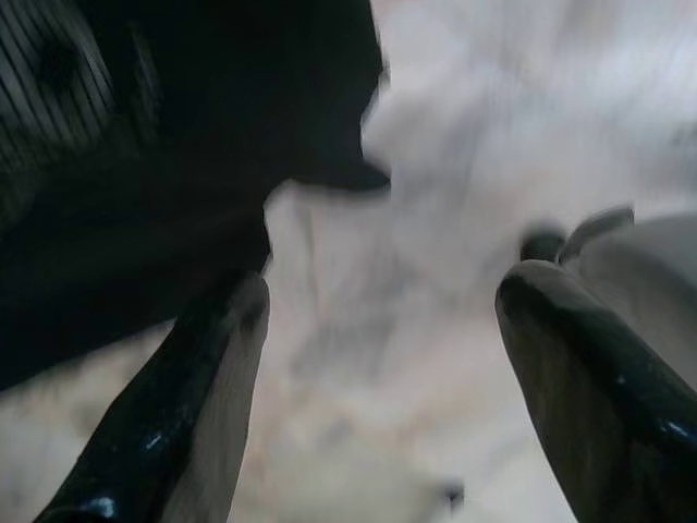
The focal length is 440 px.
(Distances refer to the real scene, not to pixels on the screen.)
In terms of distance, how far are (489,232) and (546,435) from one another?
551mm

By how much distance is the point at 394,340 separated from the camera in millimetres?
679

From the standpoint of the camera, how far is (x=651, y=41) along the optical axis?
20.19 inches

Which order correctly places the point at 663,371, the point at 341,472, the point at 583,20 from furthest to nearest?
the point at 341,472 → the point at 583,20 → the point at 663,371

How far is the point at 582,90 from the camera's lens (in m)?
0.54

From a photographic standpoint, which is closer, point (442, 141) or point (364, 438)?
point (442, 141)

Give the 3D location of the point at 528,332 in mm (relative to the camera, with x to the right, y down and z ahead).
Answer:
(34, 13, 85)

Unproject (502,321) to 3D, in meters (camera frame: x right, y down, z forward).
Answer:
(0.034, 0.013, 0.099)

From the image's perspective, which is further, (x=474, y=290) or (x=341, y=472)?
(x=341, y=472)

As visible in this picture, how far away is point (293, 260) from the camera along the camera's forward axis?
2.249 ft

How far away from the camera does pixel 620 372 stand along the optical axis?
62mm

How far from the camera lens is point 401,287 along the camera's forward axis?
65.5 cm

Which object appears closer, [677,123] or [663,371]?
[663,371]

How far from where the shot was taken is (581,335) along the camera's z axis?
6.9cm

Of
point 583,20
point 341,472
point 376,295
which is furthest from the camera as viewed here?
point 341,472

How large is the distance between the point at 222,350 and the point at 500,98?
581 millimetres

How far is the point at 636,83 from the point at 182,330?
630 millimetres

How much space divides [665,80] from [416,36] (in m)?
0.30

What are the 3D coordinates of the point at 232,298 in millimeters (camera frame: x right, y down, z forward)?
(-22, 6, 82)

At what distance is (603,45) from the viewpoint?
52.4cm

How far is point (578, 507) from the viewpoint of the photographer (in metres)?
0.07

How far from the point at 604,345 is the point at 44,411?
1099 mm

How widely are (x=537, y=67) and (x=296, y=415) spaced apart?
647mm
